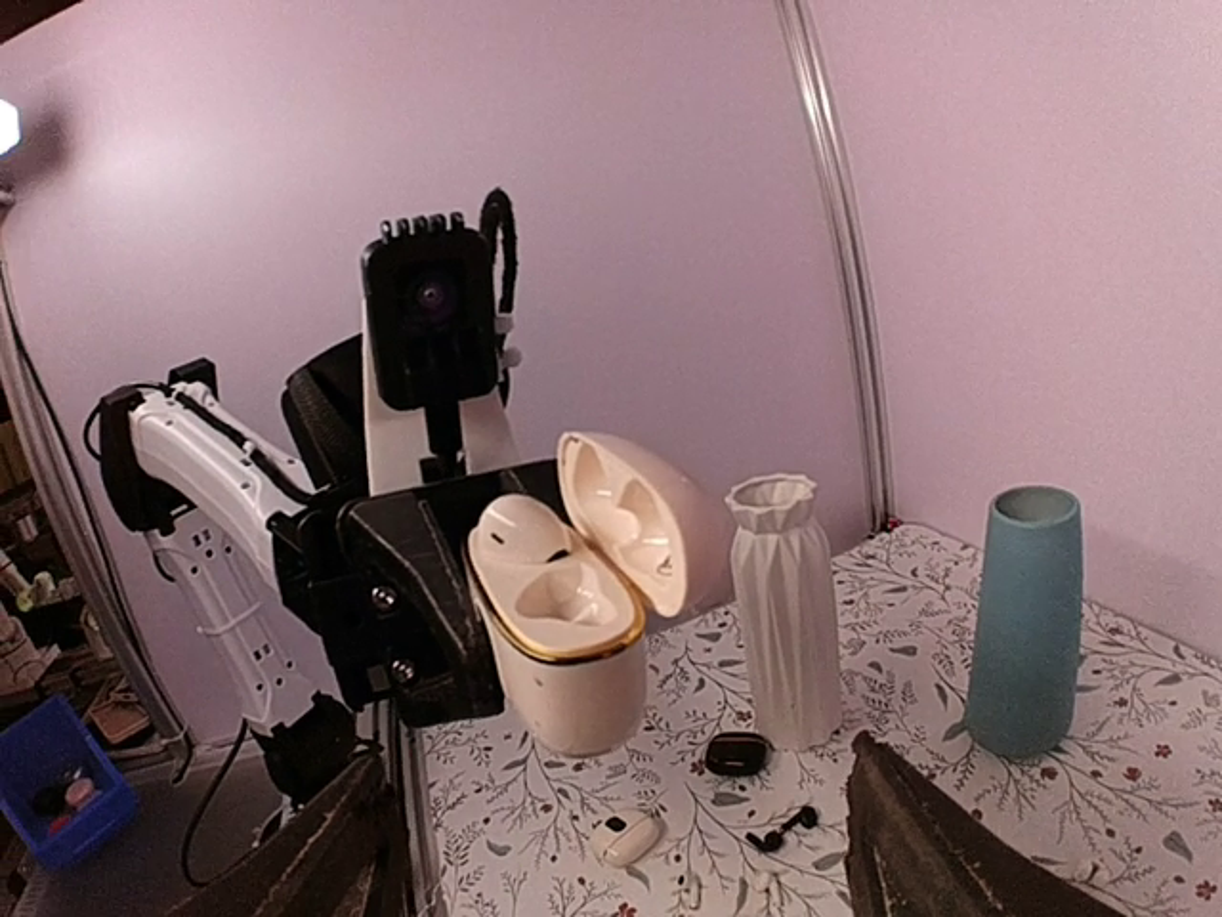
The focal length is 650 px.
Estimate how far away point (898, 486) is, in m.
0.878
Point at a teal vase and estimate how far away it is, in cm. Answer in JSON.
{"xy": [1028, 619], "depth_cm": 39.3}
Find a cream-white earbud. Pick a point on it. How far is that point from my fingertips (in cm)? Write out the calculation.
Where the fingertips would meet: at (621, 788), depth: about 9.3 cm
Cream-white earbud: at (520, 530), depth: about 11.8 cm
Ahead = object depth - fingertip depth = 11.8 - 9.3 = 2.5 cm
Right of the fingertips: about -1.8 cm
Down from the fingertips: about -3.9 cm
Total distance = sqrt(ahead^2 + right^2 + down^2) = sqrt(2.5^2 + (-1.8)^2 + (-3.9)^2) = 5.0 cm
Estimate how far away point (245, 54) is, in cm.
53.7
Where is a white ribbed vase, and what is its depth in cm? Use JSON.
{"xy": [783, 554], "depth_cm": 46.6}
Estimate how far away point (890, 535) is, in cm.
83.4
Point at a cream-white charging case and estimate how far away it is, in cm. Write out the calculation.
Position in the image: (562, 612)
Edges: (512, 705), (652, 455)
Size in pixels = sqrt((652 - 512)^2 + (705 - 455)^2) = 287 px
True size: about 4.9 cm
Distance from the camera = focal length * true size / size in pixels = 650 * 4.9 / 287 = 11.1 cm
